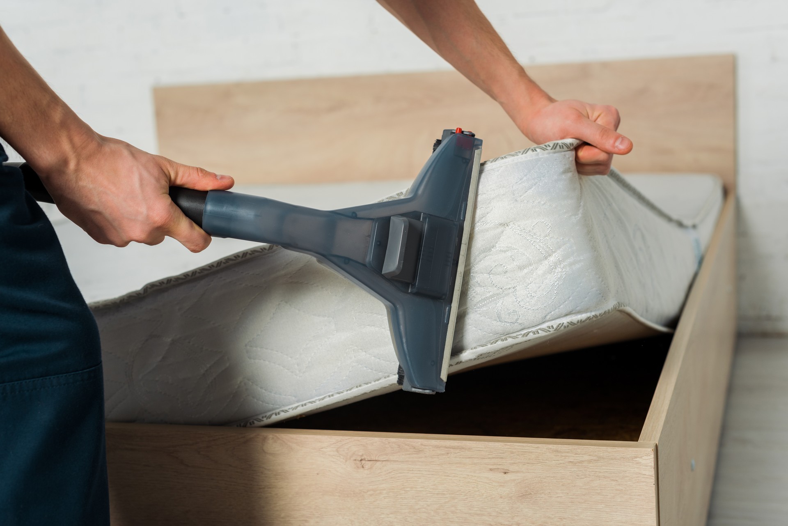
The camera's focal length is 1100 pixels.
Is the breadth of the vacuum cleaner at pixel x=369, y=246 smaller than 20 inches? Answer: Yes.
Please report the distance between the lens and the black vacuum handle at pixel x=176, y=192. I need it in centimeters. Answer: It's 111.7 centimeters away.
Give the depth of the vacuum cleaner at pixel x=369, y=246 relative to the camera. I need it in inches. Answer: Approximately 45.4 inches.
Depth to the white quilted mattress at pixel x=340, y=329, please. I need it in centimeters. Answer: Estimated at 130.3 centimeters.
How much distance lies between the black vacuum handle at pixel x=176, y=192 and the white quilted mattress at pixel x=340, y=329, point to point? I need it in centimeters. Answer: Roughly 28.6 centimeters.
